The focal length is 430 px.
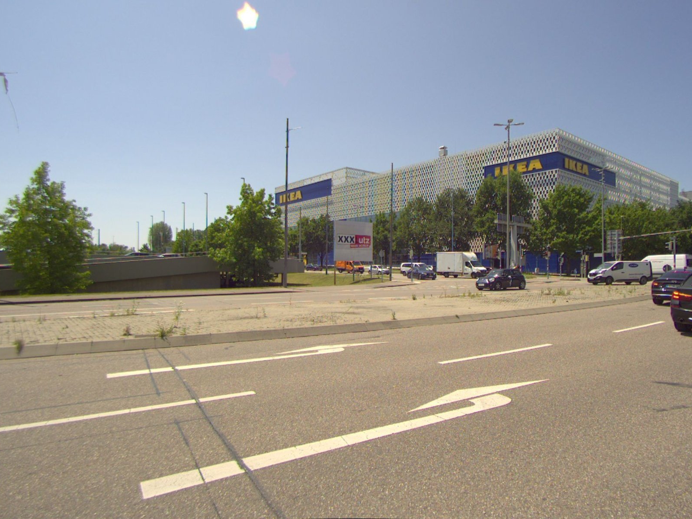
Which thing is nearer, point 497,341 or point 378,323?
point 497,341

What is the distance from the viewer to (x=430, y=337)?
29.1ft

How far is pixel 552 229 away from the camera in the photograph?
234 feet

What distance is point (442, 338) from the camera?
8594 millimetres

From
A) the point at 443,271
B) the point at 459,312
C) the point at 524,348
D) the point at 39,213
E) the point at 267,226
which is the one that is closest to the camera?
the point at 524,348

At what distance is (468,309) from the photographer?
12.4 meters

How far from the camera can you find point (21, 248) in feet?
81.8

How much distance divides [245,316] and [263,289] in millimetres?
16908

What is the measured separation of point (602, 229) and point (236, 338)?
76.0 metres

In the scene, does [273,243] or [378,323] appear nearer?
[378,323]

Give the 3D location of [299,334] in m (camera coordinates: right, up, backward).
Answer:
(-0.99, -1.55, -9.14)

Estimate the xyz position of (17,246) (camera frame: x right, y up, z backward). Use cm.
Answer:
(-1974, 74, -2617)

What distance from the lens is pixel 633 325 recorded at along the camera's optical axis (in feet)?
33.3

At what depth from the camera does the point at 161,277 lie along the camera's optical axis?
3363cm

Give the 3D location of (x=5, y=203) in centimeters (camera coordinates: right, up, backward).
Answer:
(-1970, 310, -2523)

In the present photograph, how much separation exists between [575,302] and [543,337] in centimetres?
735

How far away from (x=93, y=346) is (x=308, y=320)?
4470 mm

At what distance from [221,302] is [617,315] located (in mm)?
14925

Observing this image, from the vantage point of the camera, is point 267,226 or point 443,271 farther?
point 443,271

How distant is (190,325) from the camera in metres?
9.65

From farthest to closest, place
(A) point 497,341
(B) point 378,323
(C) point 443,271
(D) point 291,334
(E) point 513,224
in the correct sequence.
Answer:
(C) point 443,271, (E) point 513,224, (B) point 378,323, (D) point 291,334, (A) point 497,341

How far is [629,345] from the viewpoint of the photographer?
7.81 metres

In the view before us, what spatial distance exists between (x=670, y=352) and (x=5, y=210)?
1251 inches
